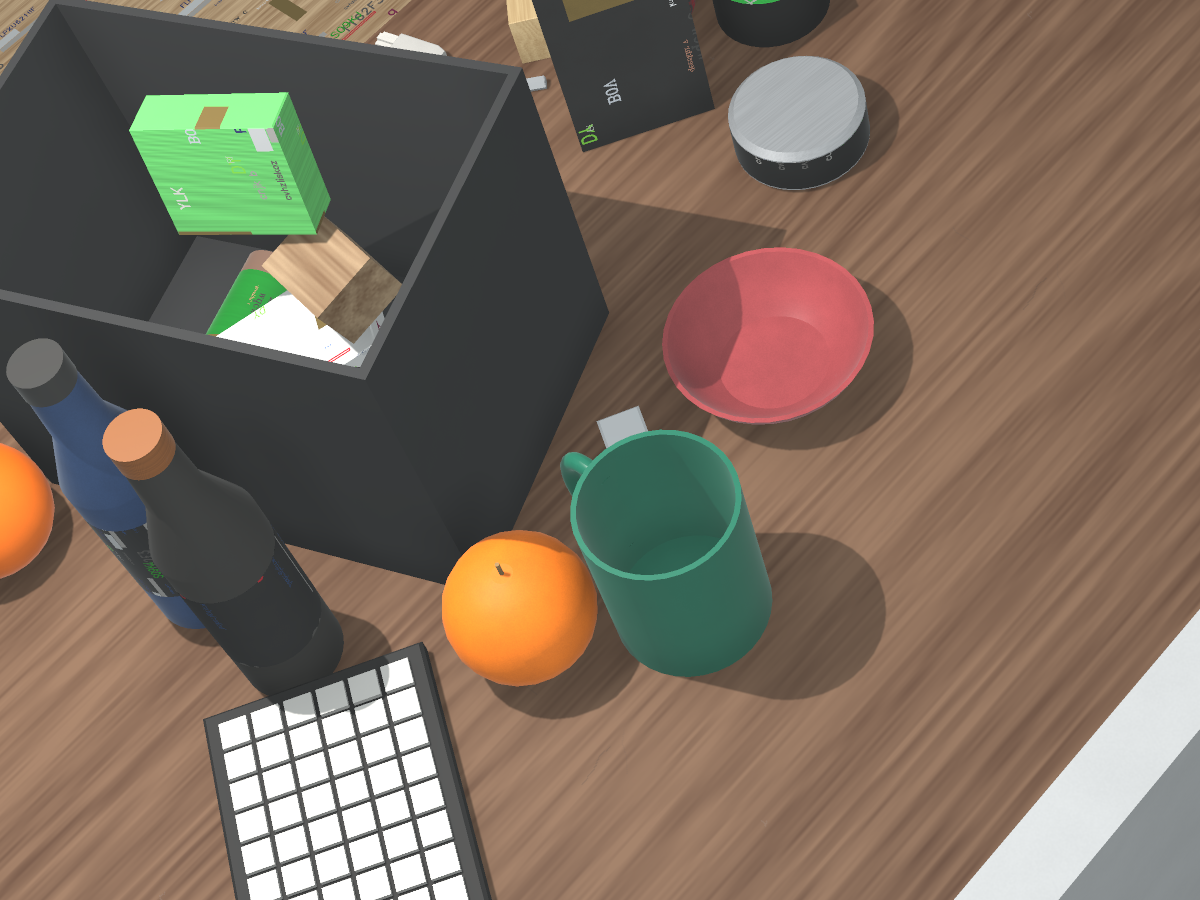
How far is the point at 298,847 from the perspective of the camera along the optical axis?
3.566 ft

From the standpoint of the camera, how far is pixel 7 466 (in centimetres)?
120.2

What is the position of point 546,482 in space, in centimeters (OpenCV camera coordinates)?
(-3.1, 1.9, 119.6)

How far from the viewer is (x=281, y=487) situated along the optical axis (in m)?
1.139

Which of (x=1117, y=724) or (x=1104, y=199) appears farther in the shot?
(x=1104, y=199)

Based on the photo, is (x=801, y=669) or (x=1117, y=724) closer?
(x=1117, y=724)

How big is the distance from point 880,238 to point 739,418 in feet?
0.547

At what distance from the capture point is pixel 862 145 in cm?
126.4

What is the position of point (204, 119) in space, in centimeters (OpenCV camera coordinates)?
(-20.7, -17.3, 107.9)

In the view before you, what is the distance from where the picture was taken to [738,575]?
1053 mm

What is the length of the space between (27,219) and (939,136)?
54.9 cm

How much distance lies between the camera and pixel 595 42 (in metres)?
1.248

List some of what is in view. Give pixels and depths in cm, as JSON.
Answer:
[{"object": "bowl", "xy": [768, 335], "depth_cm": 121.3}, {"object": "box", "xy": [231, 164], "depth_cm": 109.2}]

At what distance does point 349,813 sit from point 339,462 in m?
0.186

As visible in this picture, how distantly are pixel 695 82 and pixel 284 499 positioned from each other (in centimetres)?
37.9

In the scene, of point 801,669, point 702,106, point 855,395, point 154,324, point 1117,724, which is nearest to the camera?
point 1117,724

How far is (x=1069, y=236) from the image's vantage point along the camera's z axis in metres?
1.210

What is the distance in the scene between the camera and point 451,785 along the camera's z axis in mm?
1090
